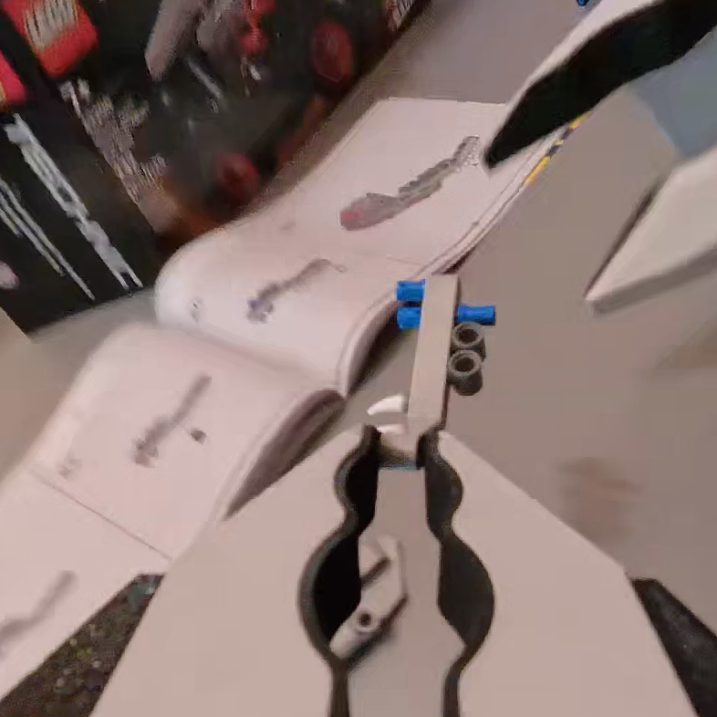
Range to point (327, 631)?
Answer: 9.9 cm.
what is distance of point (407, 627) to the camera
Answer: 21.3 cm.
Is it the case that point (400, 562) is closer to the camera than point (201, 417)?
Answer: Yes.
